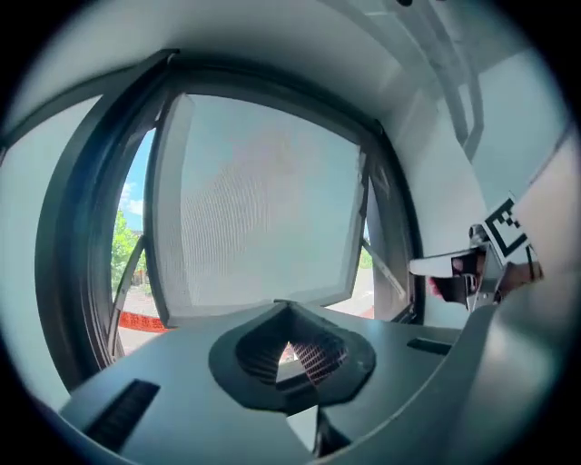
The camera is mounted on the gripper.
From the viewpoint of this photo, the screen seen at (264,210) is 43.2 cm away.
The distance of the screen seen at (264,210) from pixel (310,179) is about 20.7 cm.
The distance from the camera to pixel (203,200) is 35.0 cm.
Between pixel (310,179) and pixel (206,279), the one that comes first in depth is pixel (206,279).
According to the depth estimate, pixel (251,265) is 43.6 cm from the camera.
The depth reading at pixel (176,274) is 33.6 cm.
